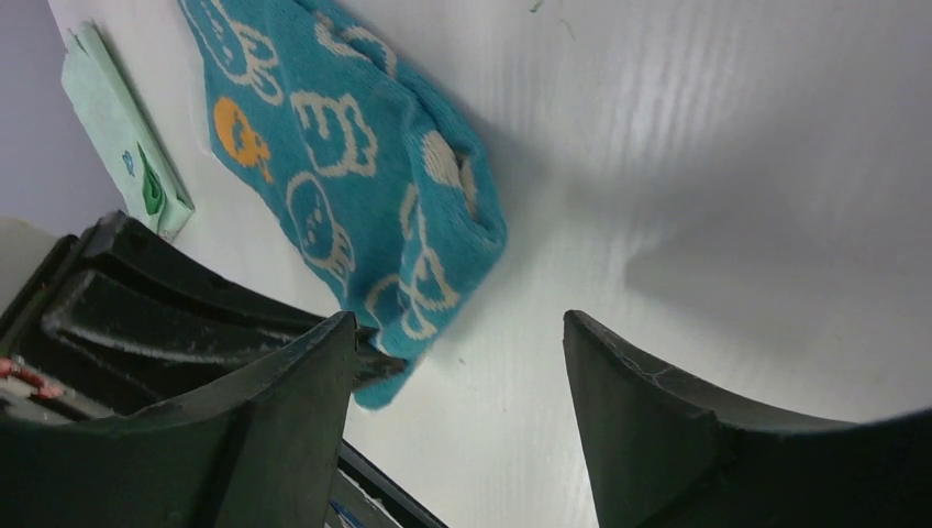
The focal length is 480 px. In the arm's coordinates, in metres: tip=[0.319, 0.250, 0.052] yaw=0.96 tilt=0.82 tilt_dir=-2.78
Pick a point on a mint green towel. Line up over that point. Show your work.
Mint green towel: pixel (115, 110)
Spot straight below the gripper: (536, 271)
Gap right in the image: about -0.437 m
Gap up in the image: about 0.019 m
Image right, in the arm's axes = (cos(yaw), sin(yaw)) = (cos(0.96), sin(0.96)) = (0.574, 0.819)
Image up, in the arm's axes = (-sin(yaw), cos(yaw)) = (-0.819, 0.574)
Move = gap right * image right + gap up * image up = -0.437 * (0.574, 0.819) + 0.019 * (-0.819, 0.574) = (-0.266, -0.347) m
Goal = tip + move = (0.319, 0.250) + (-0.266, -0.347) = (0.053, -0.097) m
Length of the move = sqrt((-0.266)^2 + (-0.347)^2) = 0.437 m
Lined up before the move (within 0.02 m)? 0.437 >= 0.02, so no
